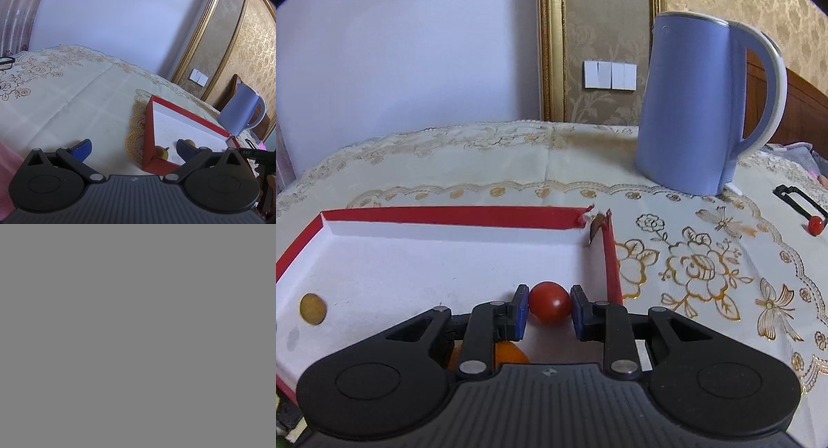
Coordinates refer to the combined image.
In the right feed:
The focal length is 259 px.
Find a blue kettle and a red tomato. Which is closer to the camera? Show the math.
Blue kettle: pixel (702, 103), depth ~ 22.7 cm
Red tomato: pixel (550, 303), depth ~ 12.5 cm
Comparison: 12.5 < 22.7
Closer: red tomato
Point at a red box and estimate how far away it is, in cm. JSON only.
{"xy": [448, 216], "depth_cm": 21.3}
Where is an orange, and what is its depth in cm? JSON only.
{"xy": [508, 355], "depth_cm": 10.1}
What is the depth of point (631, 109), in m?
0.758
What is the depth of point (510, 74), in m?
0.740
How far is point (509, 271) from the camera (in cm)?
19.5
